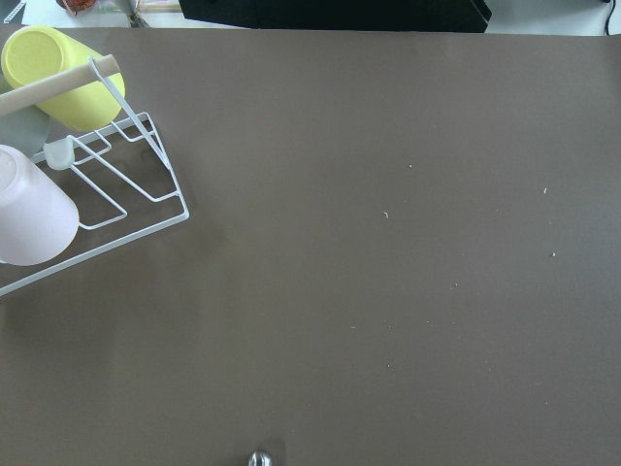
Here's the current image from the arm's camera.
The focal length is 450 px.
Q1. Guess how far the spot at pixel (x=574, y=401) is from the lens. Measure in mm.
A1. 432

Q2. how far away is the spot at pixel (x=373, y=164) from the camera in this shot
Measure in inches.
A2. 19.7

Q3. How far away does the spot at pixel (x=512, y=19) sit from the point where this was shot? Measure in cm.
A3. 62.7

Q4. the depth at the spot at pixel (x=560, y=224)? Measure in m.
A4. 0.481

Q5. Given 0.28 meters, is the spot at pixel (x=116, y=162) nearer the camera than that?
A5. No

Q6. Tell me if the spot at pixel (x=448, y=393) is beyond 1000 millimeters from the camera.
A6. No

